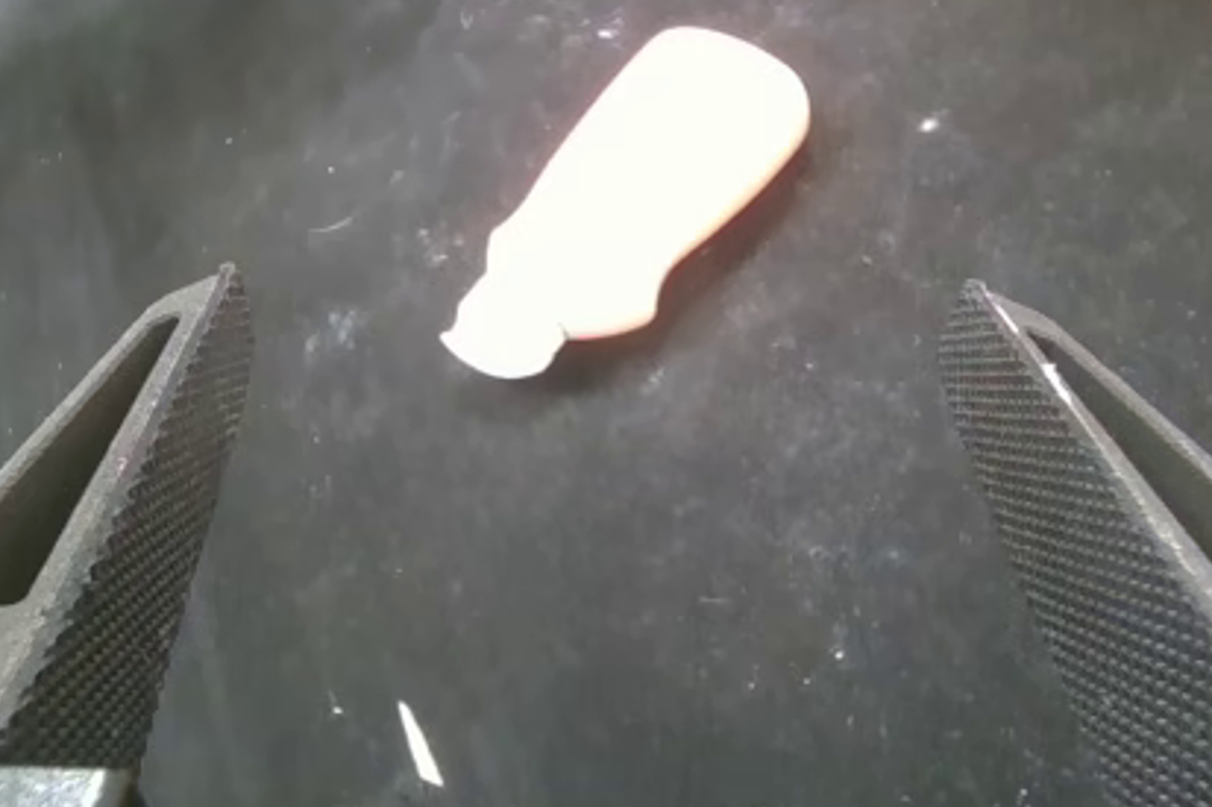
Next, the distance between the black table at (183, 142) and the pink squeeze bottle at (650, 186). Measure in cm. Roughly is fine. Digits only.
21
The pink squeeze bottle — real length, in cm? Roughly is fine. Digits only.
12
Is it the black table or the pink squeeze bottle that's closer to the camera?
pink squeeze bottle
